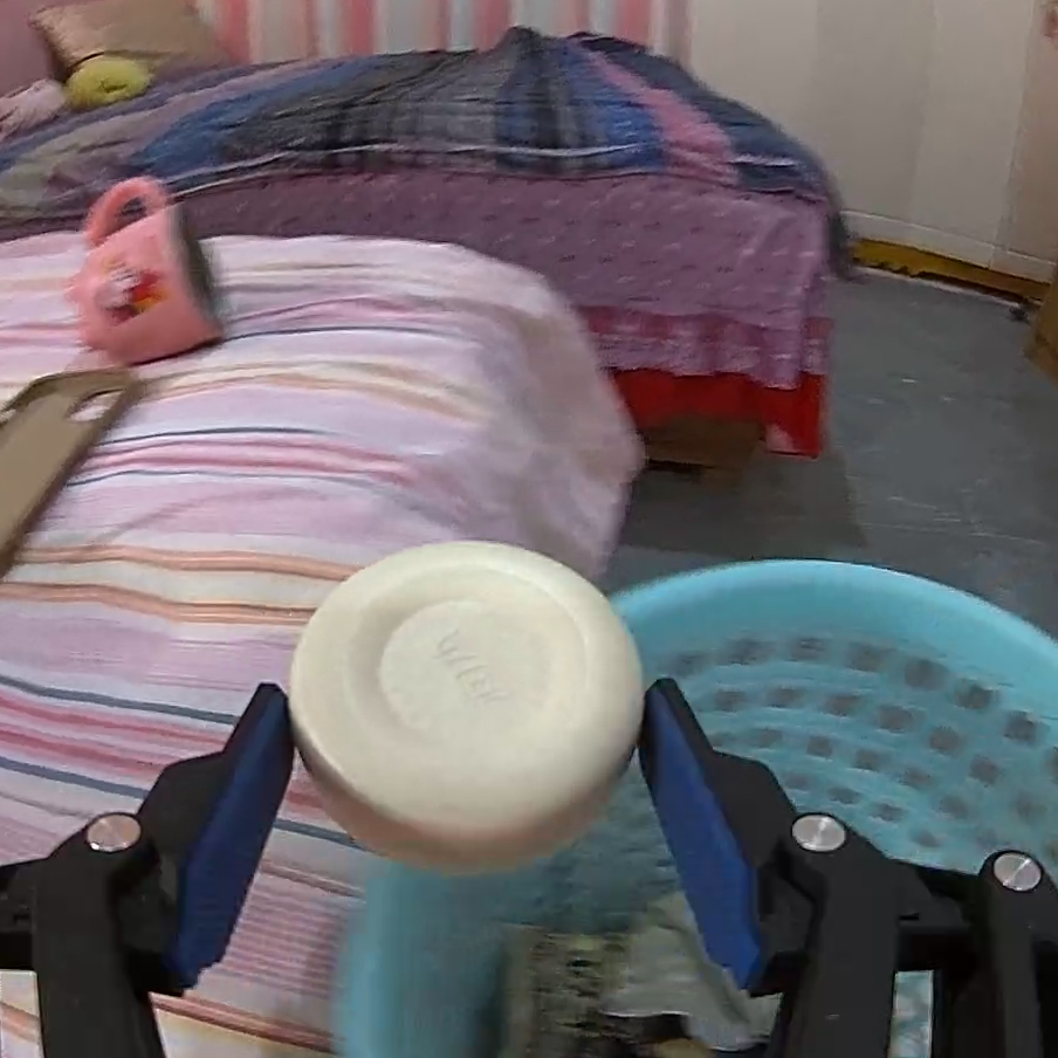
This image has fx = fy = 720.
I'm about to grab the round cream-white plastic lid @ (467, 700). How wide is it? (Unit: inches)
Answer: about 2.2 in
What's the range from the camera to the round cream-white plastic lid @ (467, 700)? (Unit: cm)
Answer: about 10.4 cm
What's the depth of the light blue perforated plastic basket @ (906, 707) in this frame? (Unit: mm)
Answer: about 218 mm
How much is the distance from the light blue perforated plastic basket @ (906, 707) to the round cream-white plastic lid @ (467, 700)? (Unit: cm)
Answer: about 20.1 cm
